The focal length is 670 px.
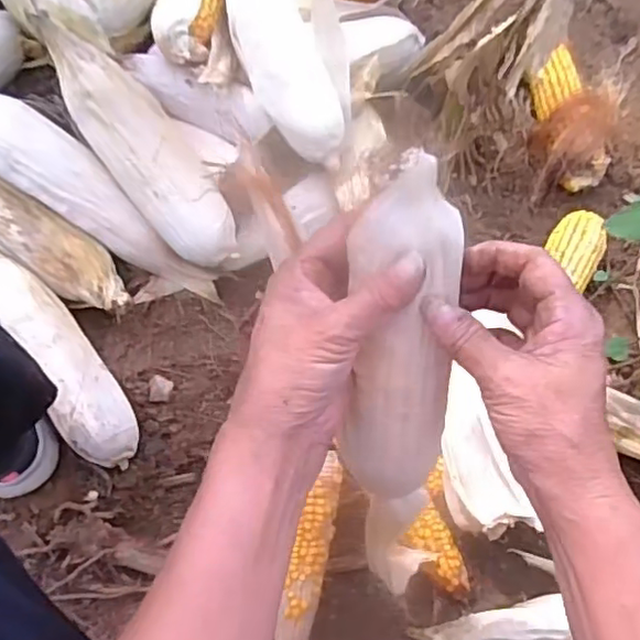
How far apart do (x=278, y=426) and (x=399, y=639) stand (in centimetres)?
42.2

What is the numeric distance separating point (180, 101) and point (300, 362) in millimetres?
470

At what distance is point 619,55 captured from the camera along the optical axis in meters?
0.85

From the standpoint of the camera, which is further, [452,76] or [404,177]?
[452,76]

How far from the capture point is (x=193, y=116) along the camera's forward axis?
0.71 m

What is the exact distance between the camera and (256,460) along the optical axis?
12.53 inches

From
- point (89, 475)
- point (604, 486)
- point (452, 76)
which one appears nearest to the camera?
point (604, 486)

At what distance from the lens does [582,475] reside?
0.30 meters

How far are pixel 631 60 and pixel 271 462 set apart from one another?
30.10 inches

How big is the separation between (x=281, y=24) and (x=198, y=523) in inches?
21.71

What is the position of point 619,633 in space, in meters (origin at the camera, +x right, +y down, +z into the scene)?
(0.137, 0.144, 0.284)

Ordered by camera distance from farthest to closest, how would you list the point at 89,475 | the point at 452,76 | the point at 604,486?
the point at 452,76, the point at 89,475, the point at 604,486

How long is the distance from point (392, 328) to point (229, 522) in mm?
127

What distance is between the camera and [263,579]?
313 mm

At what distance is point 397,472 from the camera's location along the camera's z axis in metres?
0.40

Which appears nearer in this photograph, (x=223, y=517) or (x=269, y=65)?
(x=223, y=517)

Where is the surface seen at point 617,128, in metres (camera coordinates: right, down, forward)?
(0.352, -0.220, 0.811)

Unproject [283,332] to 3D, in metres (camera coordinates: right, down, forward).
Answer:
(-0.017, 0.008, 0.328)

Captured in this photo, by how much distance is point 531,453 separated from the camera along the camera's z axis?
302mm

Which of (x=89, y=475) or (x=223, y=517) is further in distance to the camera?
(x=89, y=475)

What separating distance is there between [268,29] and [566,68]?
13.31 inches

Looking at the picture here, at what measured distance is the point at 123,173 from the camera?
2.174 feet

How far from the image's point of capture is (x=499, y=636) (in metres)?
0.57
